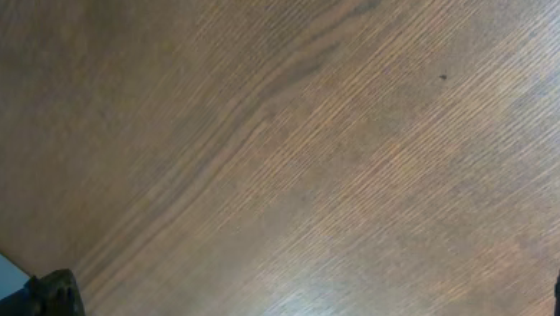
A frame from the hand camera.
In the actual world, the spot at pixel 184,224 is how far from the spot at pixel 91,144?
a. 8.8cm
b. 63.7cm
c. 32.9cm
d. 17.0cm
a
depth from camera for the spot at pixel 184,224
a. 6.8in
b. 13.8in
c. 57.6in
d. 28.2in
b
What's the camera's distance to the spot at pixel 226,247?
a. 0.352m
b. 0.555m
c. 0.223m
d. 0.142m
a
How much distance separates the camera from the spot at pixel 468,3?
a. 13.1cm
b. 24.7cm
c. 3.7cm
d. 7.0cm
b
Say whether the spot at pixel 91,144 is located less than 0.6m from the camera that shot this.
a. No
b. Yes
b
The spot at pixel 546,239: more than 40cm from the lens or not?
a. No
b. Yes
a
